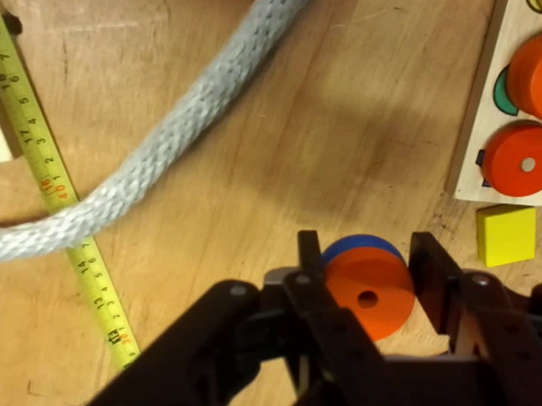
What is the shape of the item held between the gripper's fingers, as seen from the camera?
The item held by the gripper appears circular, with a small round hole in its centre.
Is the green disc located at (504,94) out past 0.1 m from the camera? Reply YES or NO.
YES
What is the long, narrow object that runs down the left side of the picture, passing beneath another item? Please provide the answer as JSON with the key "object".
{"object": "tape measure"}
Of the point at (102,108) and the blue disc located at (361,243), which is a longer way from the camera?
the point at (102,108)
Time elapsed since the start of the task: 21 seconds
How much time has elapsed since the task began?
21 seconds
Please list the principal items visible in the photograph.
Rope, tape measure, coloured discs, board, yellow block, gripper, wooden surface
